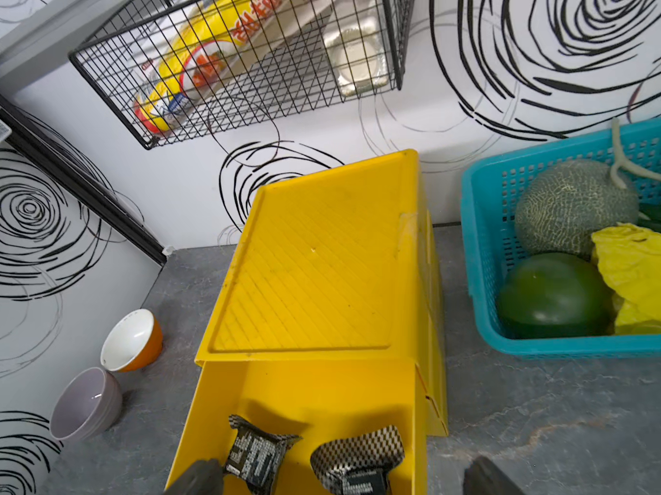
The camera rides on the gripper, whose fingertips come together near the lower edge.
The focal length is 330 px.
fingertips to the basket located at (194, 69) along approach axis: 24.0 centimeters
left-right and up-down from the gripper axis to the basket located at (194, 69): Left 12.0 centimeters and up 11.9 centimeters
